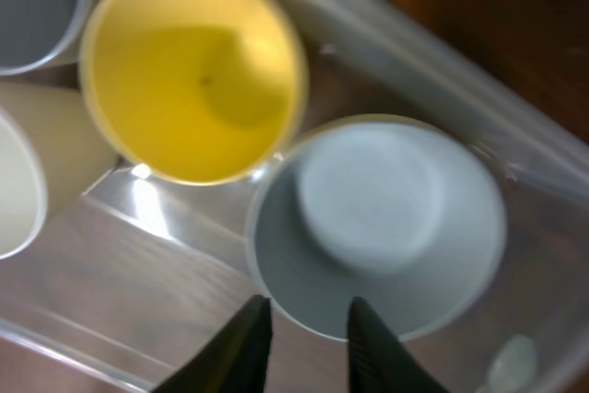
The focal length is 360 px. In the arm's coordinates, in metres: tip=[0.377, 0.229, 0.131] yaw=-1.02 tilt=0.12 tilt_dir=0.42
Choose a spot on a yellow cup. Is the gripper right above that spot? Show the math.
Yellow cup: at (193, 67)
Spot straight below the gripper: (303, 191)
Gap right in the image ≈ -0.058 m
Gap up in the image ≈ 0.070 m
Image right, in the arm's axes = (cos(yaw), sin(yaw)) = (cos(-1.02), sin(-1.02)) = (0.523, -0.852)
Image up, in the arm's axes = (-sin(yaw), cos(yaw)) = (0.852, 0.523)
Move = gap right · image right + gap up · image up = -0.058 · (0.523, -0.852) + 0.070 · (0.852, 0.523) = (0.029, 0.086) m
Goal = tip + move = (0.377, 0.229) + (0.029, 0.086) = (0.406, 0.315) m
Length of the move = √(0.029² + 0.086²) = 0.091 m
Lined up (within 0.02 m)? 0.091 ≥ 0.02, so no
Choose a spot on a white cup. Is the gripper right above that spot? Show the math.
White cup: at (38, 154)
Spot straight below the gripper: (303, 191)
Gap right in the image ≈ -0.102 m
Gap up in the image ≈ 0.035 m
Image right, in the arm's axes = (cos(yaw), sin(yaw)) = (cos(-1.02), sin(-1.02)) = (0.523, -0.852)
Image up, in the arm's axes = (-sin(yaw), cos(yaw)) = (0.852, 0.523)
Move = gap right · image right + gap up · image up = -0.102 · (0.523, -0.852) + 0.035 · (0.852, 0.523) = (-0.024, 0.105) m
Goal = tip + move = (0.377, 0.229) + (-0.024, 0.105) = (0.353, 0.334) m
Length of the move = √((-0.024)² + 0.105²) = 0.108 m
Lined up (within 0.02 m)? 0.108 ≥ 0.02, so no
